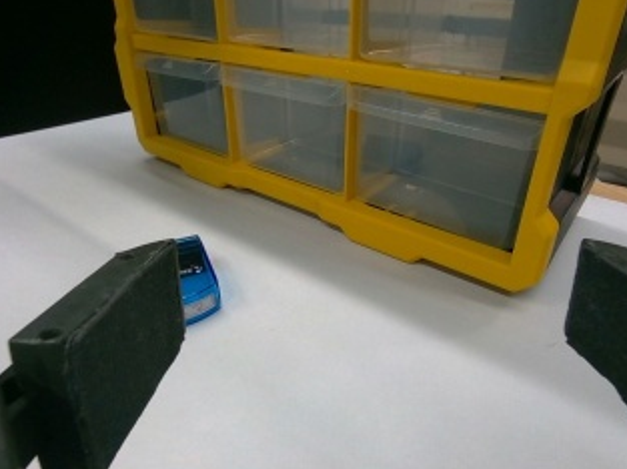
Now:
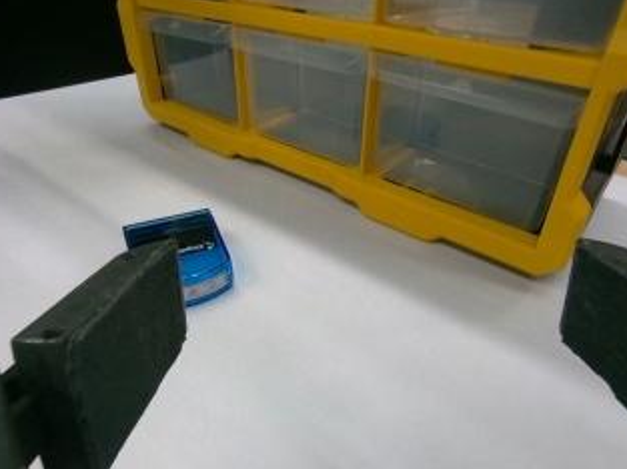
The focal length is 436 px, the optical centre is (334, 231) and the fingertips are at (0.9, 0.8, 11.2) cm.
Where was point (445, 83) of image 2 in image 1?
[416, 112]
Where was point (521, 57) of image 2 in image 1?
[486, 87]
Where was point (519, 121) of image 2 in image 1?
[488, 145]
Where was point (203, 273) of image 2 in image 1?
[191, 295]
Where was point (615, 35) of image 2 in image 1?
[564, 65]
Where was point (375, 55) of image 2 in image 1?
[353, 88]
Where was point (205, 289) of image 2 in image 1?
[192, 311]
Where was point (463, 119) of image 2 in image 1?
[442, 146]
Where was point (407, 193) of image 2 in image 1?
[389, 217]
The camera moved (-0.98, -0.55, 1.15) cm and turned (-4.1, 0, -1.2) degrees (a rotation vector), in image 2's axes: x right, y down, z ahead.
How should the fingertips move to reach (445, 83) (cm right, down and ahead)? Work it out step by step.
Same point in image 1: (416, 112)
Lens distortion: small
Corrected for the turn = (416, 112) rotated by (4.1, 0, 1.2) degrees = (421, 80)
Shift in x = 421 − 445 = -24 px
Pixels from centre = 421 − 334 = 87 px
Depth = (focal length × move right − pixels from centre × move ahead) ÷ shift = (436 × (-0.98) − 87 × 1.15) ÷ (-24) = (-427.28 − 100.05) ÷ (-24) = -527.33 ÷ (-24) = 22.0 cm
Right of the camera = (x − centre x) × depth ÷ focal length = (445 − 334) × 22.0 ÷ 436 = 5.6 cm
Down from the camera = (y − centre y) × depth ÷ focal length = (83 − 231) × 22.0 ÷ 436 = -7.5 cm
Offset = (right, down, depth) − fingertips = (5.6, -7.5, 22.0) − (0.9, 0.8, 11.2) = (4.7, -8.3, 10.8) cm
Is that point where the fingertips would close? no
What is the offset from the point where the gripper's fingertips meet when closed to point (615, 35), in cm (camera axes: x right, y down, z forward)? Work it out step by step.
Same point in image 1: (564, 65)
Lens distortion: small
Corrected for the turn = (564, 65) rotated by (4.1, 0, 1.2) degrees = (575, 33)
Shift in x = 575 − 615 = -40 px
Pixels from centre = 575 − 334 = 241 px
Depth = (focal length × move right − pixels from centre × move ahead) ÷ shift = (436 × (-0.98) − 241 × 1.15) ÷ (-40) = (-427.28 − 277.15) ÷ (-40) = -704.43 ÷ (-40) = 17.6 cm
Right of the camera ≈ 11.5 cm
Down from the camera ≈ -8.0 cm
Offset = (right, down, depth) − fingertips = (11.5, -8.0, 17.6) − (0.9, 0.8, 11.2) = (10.6, -8.8, 6.4) cm
Is that point where the fingertips would close? no
